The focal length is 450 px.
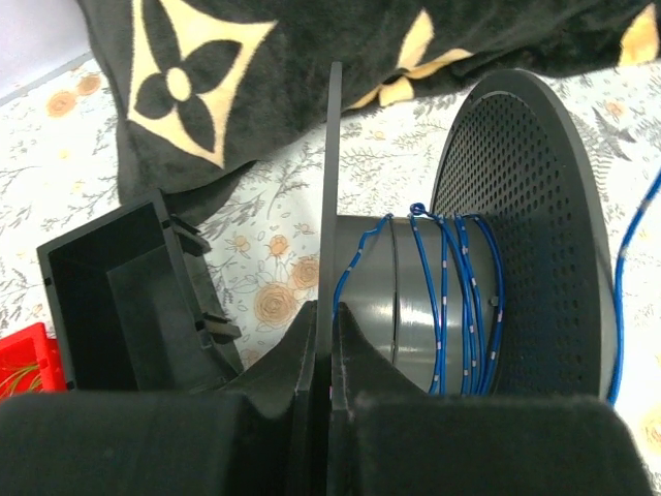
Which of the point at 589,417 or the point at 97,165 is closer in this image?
the point at 589,417

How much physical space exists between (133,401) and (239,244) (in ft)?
1.322

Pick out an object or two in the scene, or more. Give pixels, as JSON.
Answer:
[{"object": "thin blue cables", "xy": [464, 310]}]

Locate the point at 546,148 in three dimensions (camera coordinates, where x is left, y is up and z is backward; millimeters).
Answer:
(-62, 29, -126)

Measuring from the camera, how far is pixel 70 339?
35.0cm

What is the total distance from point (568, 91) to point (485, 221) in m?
0.327

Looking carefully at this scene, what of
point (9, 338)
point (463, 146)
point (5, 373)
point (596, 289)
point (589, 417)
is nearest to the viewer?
point (589, 417)

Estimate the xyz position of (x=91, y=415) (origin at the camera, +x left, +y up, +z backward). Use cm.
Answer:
(1.8, -1.2, -3.3)

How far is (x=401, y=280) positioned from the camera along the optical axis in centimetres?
15.8

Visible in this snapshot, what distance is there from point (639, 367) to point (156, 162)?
17.03 inches

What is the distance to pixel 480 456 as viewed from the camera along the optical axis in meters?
0.031

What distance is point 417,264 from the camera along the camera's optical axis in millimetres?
161

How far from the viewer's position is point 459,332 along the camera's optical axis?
15.5 cm

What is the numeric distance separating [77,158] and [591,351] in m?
0.528

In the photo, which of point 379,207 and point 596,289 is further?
point 379,207

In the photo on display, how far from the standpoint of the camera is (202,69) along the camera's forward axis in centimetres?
32.7

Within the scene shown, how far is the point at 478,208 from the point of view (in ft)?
0.586

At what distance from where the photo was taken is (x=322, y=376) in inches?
3.44
